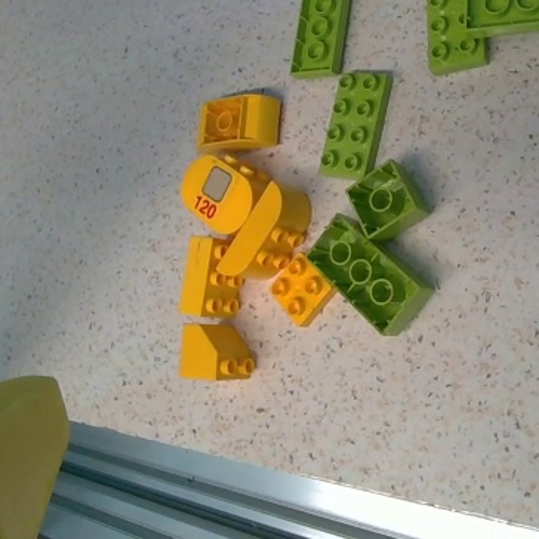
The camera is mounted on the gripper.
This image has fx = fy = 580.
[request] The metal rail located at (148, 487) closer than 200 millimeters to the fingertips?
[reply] no
